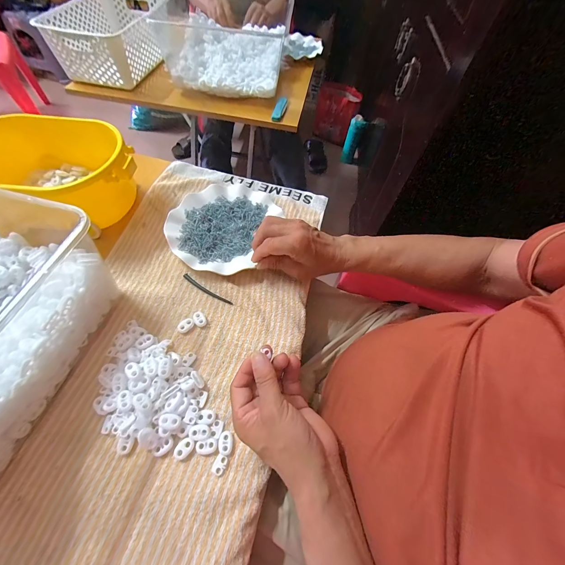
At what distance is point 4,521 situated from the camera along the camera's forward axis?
250mm

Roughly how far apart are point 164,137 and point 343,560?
5.849 ft

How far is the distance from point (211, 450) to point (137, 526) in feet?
0.290

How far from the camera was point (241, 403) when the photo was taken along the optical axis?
274mm

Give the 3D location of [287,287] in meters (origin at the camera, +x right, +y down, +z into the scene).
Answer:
(0.007, 0.007, 0.394)

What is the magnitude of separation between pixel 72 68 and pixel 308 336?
0.875m

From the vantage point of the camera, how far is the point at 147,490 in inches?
10.53

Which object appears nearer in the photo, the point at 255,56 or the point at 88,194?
the point at 88,194

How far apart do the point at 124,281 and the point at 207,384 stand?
0.198 m

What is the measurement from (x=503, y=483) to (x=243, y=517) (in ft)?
0.740

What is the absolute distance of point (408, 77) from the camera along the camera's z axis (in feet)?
2.117

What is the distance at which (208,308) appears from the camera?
372 millimetres

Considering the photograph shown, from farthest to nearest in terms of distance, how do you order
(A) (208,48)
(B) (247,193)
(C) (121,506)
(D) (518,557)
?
(A) (208,48)
(B) (247,193)
(C) (121,506)
(D) (518,557)

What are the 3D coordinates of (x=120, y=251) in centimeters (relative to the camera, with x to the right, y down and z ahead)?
(-25.6, -4.9, 40.9)

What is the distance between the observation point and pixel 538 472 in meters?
0.174

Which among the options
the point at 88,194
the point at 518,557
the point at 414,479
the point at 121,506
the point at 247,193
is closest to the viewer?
the point at 518,557

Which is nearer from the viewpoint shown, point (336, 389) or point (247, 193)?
point (336, 389)

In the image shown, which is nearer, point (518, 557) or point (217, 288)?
point (518, 557)

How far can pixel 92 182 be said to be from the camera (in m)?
0.353

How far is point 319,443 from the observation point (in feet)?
0.791

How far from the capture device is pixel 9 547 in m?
0.241

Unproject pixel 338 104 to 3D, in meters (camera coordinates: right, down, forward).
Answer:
(0.279, -0.899, 1.325)

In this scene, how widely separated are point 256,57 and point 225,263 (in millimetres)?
670
